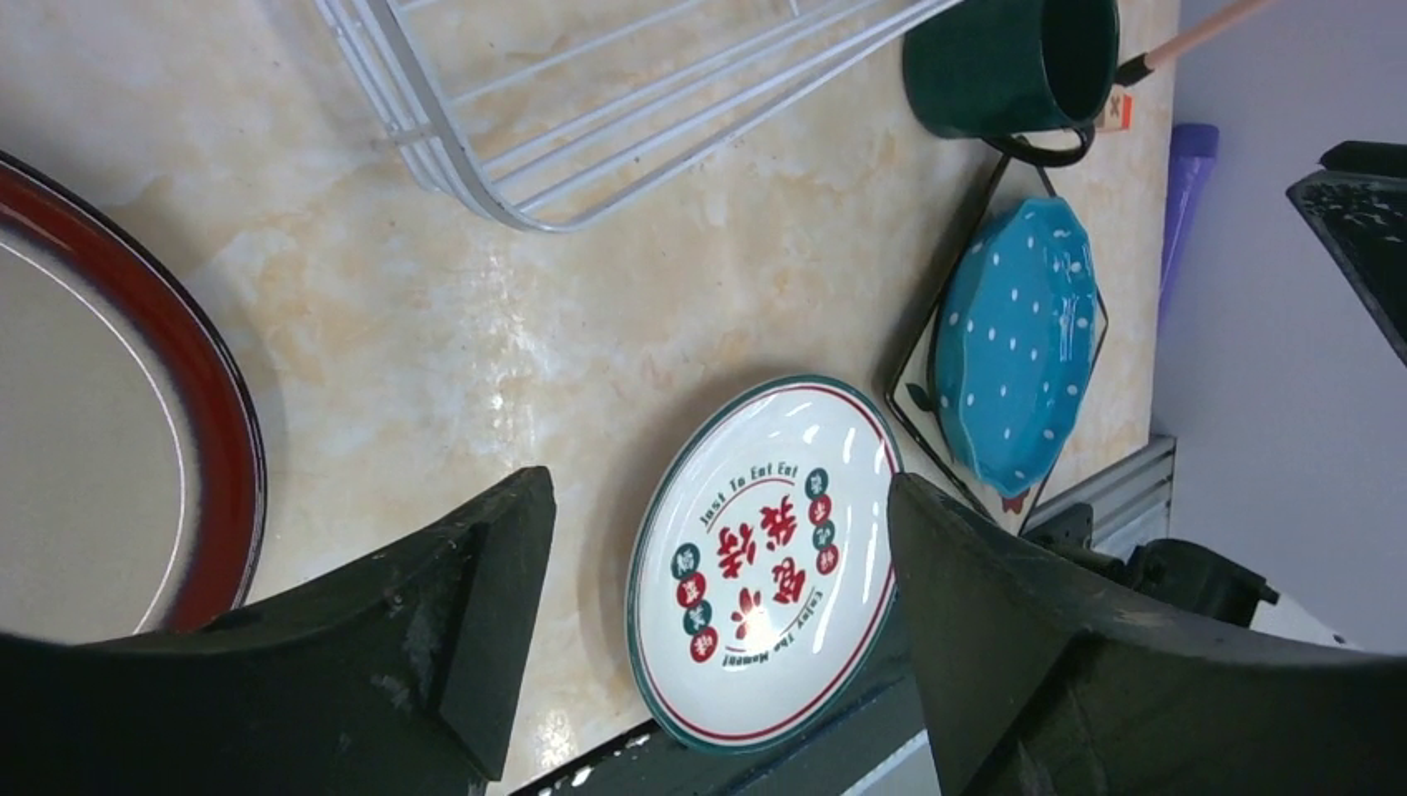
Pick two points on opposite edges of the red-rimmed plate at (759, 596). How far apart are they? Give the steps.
Physical size ≈ 19.5 cm
Opposite edges: (751, 751), (772, 381)
Size in the image = √((772 - 751)² + (751 - 381)²) = 371 px
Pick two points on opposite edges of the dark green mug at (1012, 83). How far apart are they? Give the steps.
Physical size ≈ 11.4 cm
Opposite edges: (905, 83), (1112, 83)
Size in the image = 1112 - 905 = 207 px
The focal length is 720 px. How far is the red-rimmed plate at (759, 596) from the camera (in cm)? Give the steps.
Distance = focal length · physical size / size in the image = 720 · 19.5 / 371 = 37.8 cm
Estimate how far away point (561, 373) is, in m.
0.301
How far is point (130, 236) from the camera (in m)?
0.189
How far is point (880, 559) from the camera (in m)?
0.435
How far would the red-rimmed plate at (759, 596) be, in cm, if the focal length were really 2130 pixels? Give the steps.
Distance = focal length · physical size / size in the image = 2130 · 19.5 / 371 = 112.0 cm
